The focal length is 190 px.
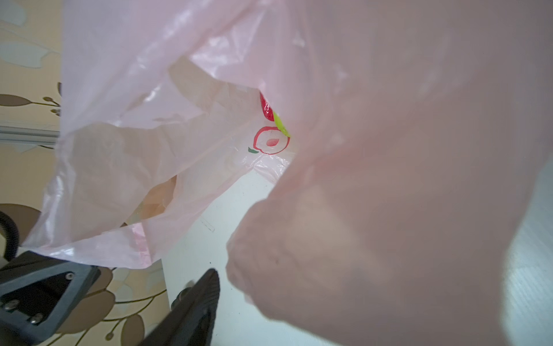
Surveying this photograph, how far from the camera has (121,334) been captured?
55.7 cm

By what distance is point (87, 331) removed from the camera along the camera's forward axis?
51.9 centimetres

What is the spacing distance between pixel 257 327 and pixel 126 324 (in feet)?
1.703

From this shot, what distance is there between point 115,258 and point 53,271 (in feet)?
0.165

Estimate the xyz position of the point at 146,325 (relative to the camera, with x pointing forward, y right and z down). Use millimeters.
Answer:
(601, -425, 460)

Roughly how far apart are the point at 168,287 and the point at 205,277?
642mm

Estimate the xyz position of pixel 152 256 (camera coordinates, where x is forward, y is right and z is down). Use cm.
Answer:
(16.8, -11.3, 7.2)

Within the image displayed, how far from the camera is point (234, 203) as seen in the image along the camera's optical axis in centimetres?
37.0

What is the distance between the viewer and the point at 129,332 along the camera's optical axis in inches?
22.45

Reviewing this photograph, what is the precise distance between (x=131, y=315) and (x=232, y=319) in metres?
0.448

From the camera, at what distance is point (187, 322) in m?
0.064

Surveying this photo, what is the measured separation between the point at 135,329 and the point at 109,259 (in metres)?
0.661

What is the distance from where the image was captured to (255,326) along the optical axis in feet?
1.092

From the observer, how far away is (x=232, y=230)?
14.75 inches

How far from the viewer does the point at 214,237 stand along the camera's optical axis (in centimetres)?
41.4

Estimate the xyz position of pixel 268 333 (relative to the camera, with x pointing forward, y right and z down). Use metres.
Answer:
(0.315, -0.023, 0.252)

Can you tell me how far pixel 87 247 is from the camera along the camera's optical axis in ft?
0.447
